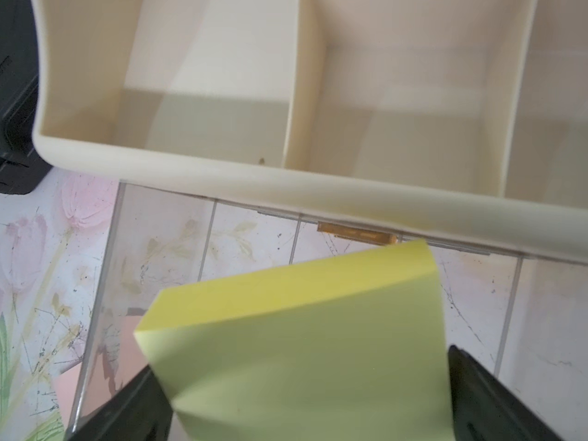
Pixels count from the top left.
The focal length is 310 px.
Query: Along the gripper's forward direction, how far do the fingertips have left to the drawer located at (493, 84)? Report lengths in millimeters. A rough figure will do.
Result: 25 millimeters
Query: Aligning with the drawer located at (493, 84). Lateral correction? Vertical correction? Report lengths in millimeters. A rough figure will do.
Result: 50 millimeters right and 75 millimeters up
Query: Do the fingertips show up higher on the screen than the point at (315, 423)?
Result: yes
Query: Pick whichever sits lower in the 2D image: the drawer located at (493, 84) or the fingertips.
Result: the fingertips
